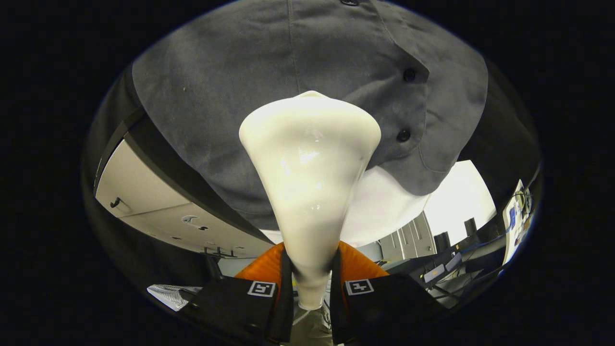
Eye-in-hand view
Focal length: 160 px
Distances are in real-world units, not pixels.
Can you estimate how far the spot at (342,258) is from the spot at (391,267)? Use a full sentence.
The segment joining the spot at (391,267) and the spot at (342,258) has a length of 118.7 cm.
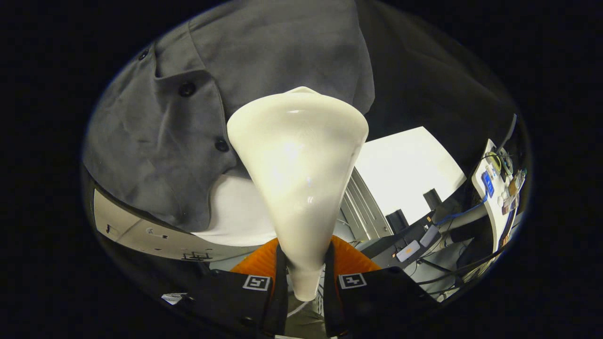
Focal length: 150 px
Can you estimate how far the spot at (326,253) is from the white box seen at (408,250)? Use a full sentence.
The segment joining the white box seen at (408,250) and the spot at (326,253) has a length of 78.0 cm.
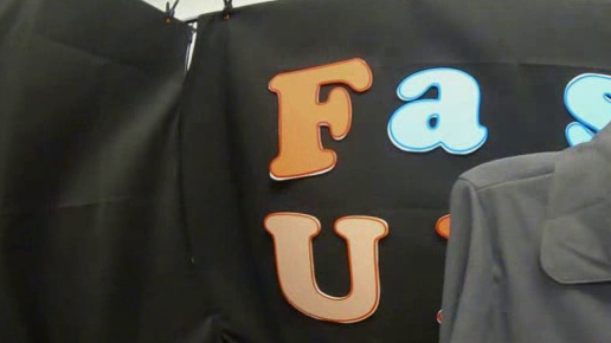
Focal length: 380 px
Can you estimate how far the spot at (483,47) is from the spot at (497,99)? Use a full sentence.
The segment joining the spot at (497,99) and the spot at (483,47) has a length of 18.7 cm.
